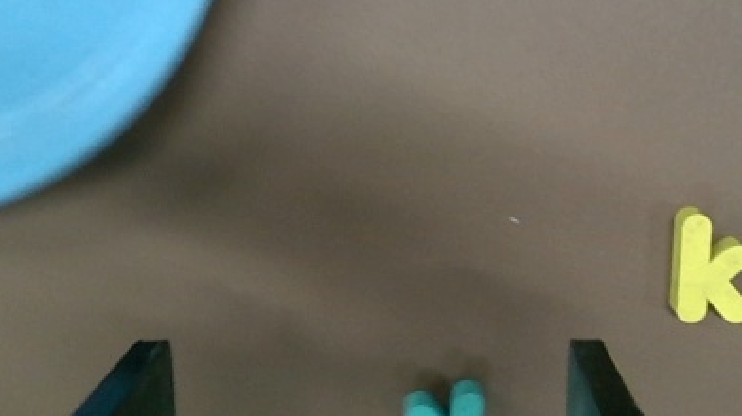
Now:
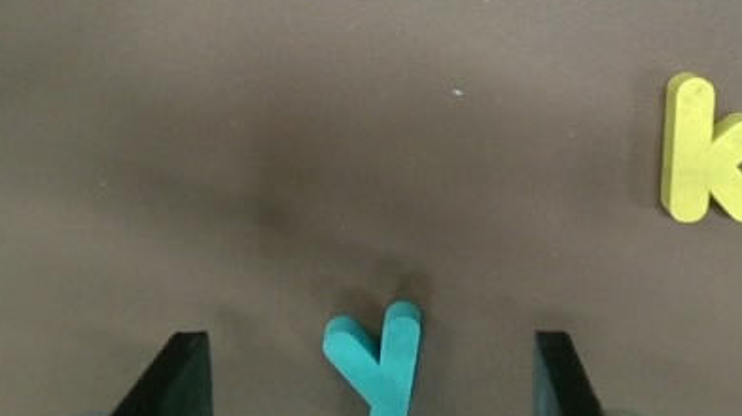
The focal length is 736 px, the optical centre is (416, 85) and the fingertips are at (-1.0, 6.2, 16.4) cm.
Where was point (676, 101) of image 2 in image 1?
[682, 231]
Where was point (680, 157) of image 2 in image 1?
[685, 273]
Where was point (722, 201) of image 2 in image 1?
[717, 307]
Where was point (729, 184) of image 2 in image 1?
[723, 294]
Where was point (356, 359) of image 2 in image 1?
out of view
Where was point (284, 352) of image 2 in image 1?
out of view
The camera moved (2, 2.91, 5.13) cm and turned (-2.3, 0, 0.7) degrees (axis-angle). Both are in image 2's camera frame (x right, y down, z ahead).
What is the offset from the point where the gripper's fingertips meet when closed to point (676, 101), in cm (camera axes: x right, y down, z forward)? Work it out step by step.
Same point in image 1: (682, 231)
Lens distortion: small
Corrected for the turn = (682, 231) rotated by (2.3, 0, -0.7) degrees = (682, 197)
Disparity in y = 197 - 101 = 96 px
Pixels from centre = 197 - 85 = 112 px
Depth = (focal length * move down - pixels from centre * move ahead) / disparity = (736 * 2.91 - 112 * 5.13) / 96 = (2141.76 - 574.56) / 96 = 1567.2 / 96 = 16.3 cm
Right of the camera = (x - centre x) * depth / focal length = (676 - 416) * 16.3 / 736 = 5.8 cm
Down from the camera = (y - centre y) * depth / focal length = (101 - 85) * 16.3 / 736 = 0.4 cm
Offset = (right, down, depth) - fingertips = (5.8, 0.4, 16.3) - (-1.0, 6.2, 16.4) = (6.8, -5.8, -0.1) cm
Between the fingers? no
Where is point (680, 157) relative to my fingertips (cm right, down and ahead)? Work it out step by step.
Same point in image 1: (685, 273)
Lens distortion: small
Corrected for the turn = (685, 273) rotated by (2.3, 0, -0.7) degrees = (685, 239)
Disparity in y = 239 - 157 = 82 px
Pixels from centre = 239 - 85 = 154 px
Depth = (focal length * move down - pixels from centre * move ahead) / disparity = (736 * 2.91 - 154 * 5.13) / 82 = (2141.76 - 790.02) / 82 = 1351.74 / 82 = 16.5 cm
Right of the camera = (x - centre x) * depth / focal length = (680 - 416) * 16.5 / 736 = 5.9 cm
Down from the camera = (y - centre y) * depth / focal length = (157 - 85) * 16.5 / 736 = 1.6 cm
Offset = (right, down, depth) - fingertips = (5.9, 1.6, 16.5) - (-1.0, 6.2, 16.4) = (6.9, -4.6, 0.1) cm
Between the fingers? no
